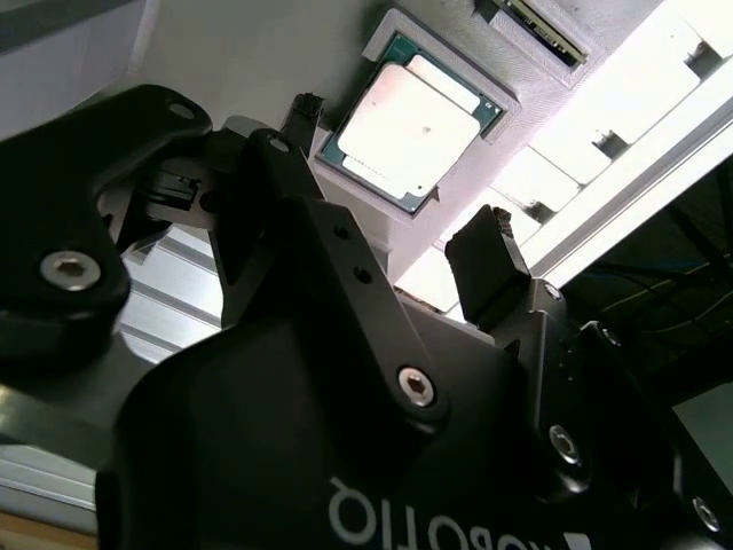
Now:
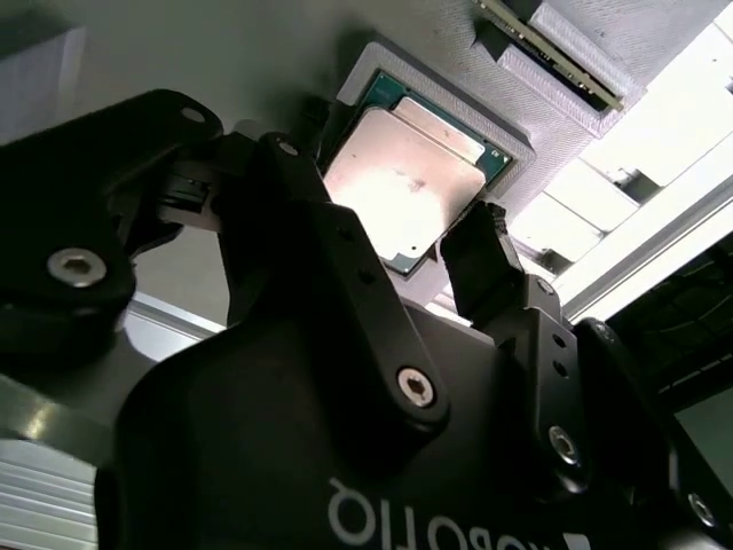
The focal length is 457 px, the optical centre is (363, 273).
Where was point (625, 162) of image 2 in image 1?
[600, 123]
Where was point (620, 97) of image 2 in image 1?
[585, 55]
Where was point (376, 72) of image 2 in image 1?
[394, 34]
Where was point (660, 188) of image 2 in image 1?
[628, 146]
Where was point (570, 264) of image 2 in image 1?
[554, 213]
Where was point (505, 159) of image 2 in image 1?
[496, 111]
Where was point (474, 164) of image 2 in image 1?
[471, 114]
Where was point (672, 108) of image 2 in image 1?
[637, 74]
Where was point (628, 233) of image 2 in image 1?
[602, 186]
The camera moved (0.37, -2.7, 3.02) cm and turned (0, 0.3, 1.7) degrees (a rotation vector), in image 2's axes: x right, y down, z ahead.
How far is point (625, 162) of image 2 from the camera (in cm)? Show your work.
Match in image 1: (600, 123)
Lens distortion: small
Without the rotation = (600, 123) rotated by (0, -0.3, -1.7) degrees = (592, 116)
Parallax in y = 116 - 162 = -46 px
Pixels from centre = 116 - 273 = -157 px
Depth = (focal length * move down - pixels from centre * move ahead) / parallax = (457 * (-2.7) - (-157) * 3.02) / (-46) = (-1233.9 - (-474.14)) / (-46) = -759.76 / (-46) = 16.5 cm
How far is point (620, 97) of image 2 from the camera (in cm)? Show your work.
Match in image 1: (585, 55)
Lens distortion: small
Without the rotation = (585, 55) rotated by (0, -0.3, -1.7) degrees = (576, 49)
Parallax in y = 49 - 97 = -48 px
Pixels from centre = 49 - 273 = -224 px
Depth = (focal length * move down - pixels from centre * move ahead) / parallax = (457 * (-2.7) - (-224) * 3.02) / (-48) = (-1233.9 - (-676.48)) / (-48) = -557.42 / (-48) = 11.6 cm
